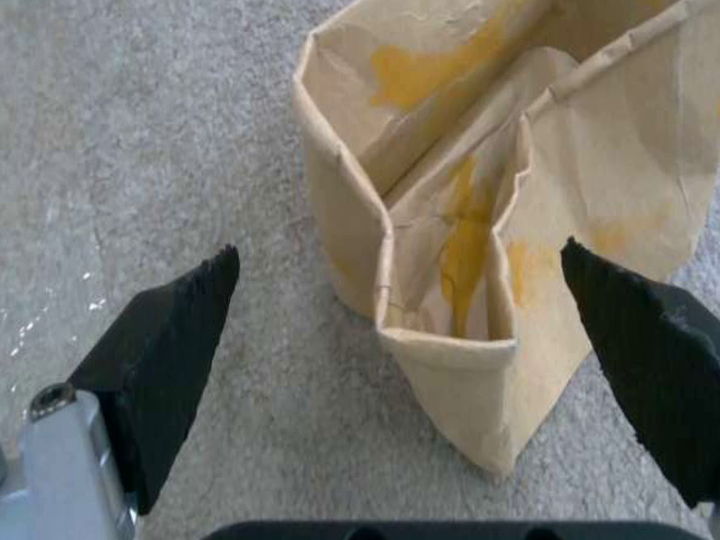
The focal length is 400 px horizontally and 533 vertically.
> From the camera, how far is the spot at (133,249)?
Around 18 centimetres.
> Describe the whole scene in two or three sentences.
A crumpled, open brown paper bag with yellow-orange stains sits on a speckled grey surface. Two black gripper fingers reach in from the left and right, on either side of the bag. A few shiny spots show on the surface at the left.
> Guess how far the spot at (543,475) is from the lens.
Its depth is about 16 centimetres.
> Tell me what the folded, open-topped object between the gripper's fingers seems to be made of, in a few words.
Brown paper
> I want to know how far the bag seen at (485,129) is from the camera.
I'd say 17 centimetres.
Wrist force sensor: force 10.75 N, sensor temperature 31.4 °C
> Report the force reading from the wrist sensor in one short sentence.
The wrist sensor's force reading is 10.75 N.
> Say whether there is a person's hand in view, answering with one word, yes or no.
No
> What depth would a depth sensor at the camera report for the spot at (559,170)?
Its depth is about 16 centimetres.
